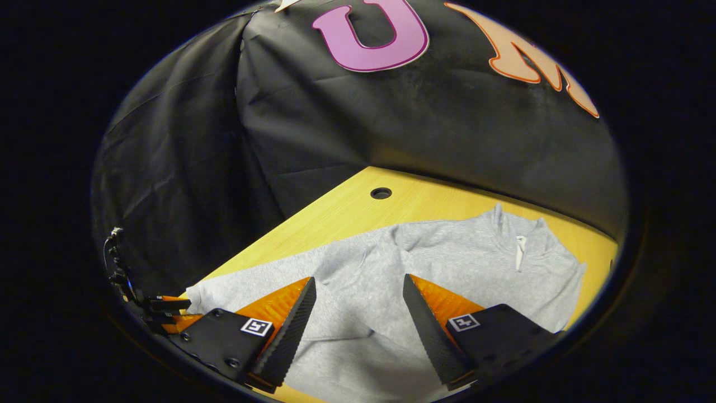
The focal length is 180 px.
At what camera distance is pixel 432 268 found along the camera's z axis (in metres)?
0.25

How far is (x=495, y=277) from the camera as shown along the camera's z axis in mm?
195

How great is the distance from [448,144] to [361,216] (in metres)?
0.28

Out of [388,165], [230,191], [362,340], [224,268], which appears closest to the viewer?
[362,340]

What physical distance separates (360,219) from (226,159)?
0.61 meters

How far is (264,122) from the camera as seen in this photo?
0.54 meters

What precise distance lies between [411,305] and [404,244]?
0.607ft

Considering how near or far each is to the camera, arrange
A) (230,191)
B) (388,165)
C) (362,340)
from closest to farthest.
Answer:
(362,340)
(388,165)
(230,191)

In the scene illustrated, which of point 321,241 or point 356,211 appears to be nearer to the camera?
point 321,241

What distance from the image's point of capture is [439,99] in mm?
288

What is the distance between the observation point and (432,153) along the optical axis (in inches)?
15.46

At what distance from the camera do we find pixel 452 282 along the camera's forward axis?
0.708 feet

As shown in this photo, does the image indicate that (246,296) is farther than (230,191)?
No

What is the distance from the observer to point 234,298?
0.713 ft

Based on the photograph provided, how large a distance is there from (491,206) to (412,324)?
1.110ft

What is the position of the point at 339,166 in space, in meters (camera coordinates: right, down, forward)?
(-0.060, -0.147, 0.567)

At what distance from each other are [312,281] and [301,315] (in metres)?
0.04

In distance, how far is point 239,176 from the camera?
63.0cm

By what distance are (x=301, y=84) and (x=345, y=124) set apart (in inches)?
8.58

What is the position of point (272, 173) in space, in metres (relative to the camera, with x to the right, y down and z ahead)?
(-0.359, -0.155, 0.681)

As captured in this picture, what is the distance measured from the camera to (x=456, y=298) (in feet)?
0.31

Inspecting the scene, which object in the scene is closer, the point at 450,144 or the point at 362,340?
the point at 362,340

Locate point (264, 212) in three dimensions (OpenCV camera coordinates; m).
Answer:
(-0.437, 0.032, 0.759)
